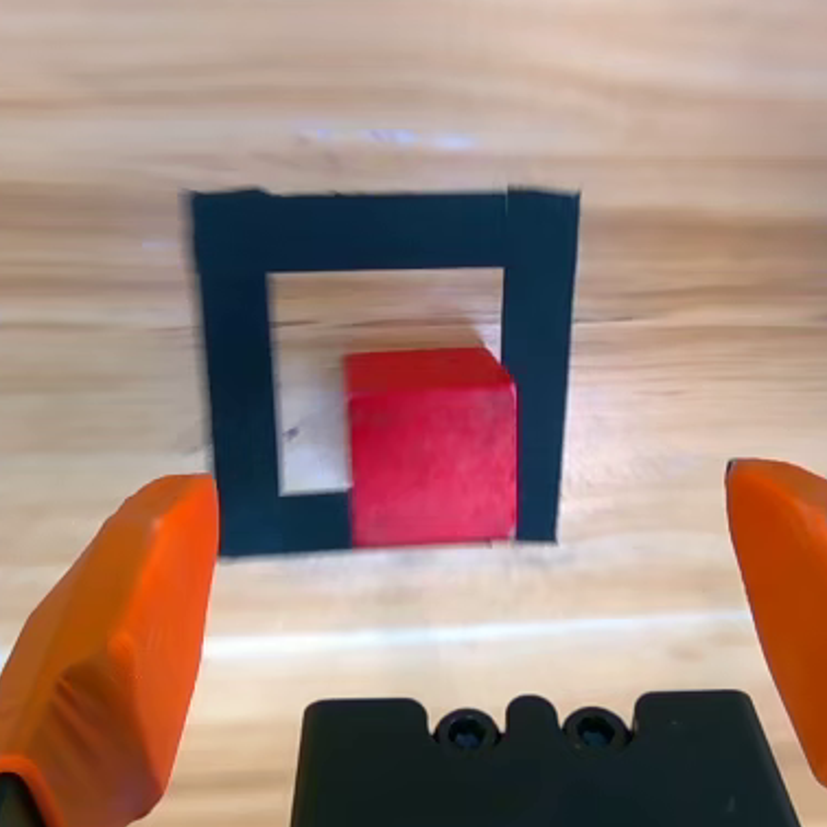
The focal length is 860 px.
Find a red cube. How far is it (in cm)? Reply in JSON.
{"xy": [434, 449], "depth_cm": 20.0}
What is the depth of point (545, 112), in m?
0.221
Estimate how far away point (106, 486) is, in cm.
24.1
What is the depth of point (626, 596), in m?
0.272
